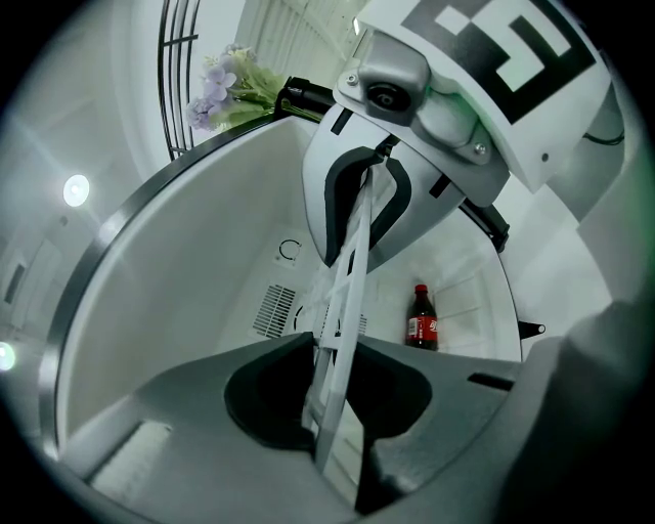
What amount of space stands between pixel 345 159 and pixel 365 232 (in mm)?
49

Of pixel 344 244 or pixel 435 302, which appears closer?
pixel 344 244

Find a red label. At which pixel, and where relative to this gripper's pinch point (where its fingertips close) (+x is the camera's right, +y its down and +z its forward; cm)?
(421,319), offset (18.3, 6.7, 16.2)

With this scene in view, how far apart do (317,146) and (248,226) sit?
138 mm

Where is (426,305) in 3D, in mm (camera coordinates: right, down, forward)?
(215, 97, 293)

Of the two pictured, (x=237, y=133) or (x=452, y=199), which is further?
(x=237, y=133)

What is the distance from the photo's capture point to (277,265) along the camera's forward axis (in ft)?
0.923

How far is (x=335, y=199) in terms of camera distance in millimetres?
97

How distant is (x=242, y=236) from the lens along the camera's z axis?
17.4 centimetres

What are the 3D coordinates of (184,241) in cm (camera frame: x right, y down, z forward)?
(-9.6, -1.3, 8.2)

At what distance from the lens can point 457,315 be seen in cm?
24.3

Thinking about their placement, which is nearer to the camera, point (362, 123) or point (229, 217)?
point (362, 123)

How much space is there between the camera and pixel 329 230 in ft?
0.358

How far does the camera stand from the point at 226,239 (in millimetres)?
140

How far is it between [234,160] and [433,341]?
399 millimetres

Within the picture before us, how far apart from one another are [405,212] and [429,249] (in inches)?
10.36

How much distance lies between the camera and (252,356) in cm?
5.8

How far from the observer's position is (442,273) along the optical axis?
31.2 centimetres
